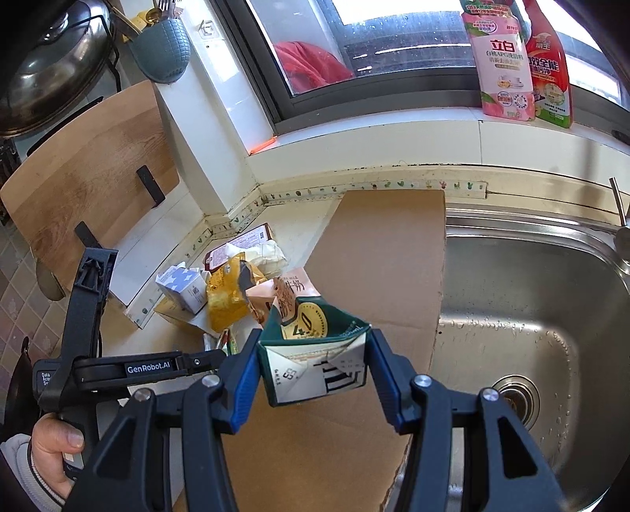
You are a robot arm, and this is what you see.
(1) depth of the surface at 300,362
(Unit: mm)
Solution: 101mm
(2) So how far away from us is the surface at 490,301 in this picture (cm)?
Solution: 32.0cm
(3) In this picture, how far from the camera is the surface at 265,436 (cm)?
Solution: 16.3cm
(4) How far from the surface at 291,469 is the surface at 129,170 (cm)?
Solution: 44.7cm
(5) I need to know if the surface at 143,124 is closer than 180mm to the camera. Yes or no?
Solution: No
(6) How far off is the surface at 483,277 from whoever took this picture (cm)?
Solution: 29.9cm
